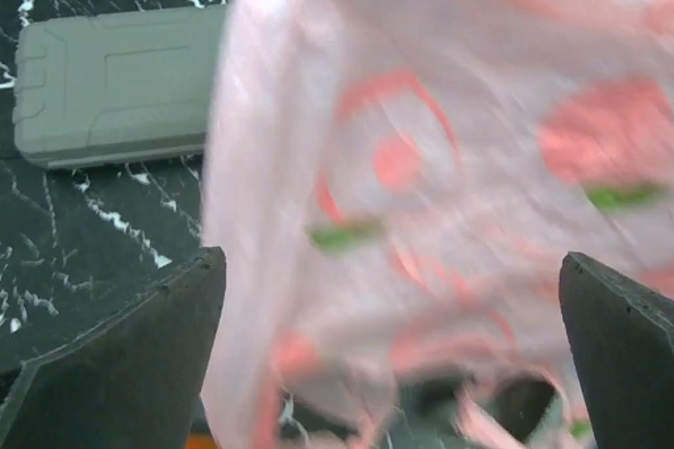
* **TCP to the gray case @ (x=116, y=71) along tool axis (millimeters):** 271
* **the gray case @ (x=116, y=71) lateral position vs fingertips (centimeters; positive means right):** -22
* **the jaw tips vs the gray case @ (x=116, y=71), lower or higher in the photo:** lower
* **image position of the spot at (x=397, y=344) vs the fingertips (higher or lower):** lower
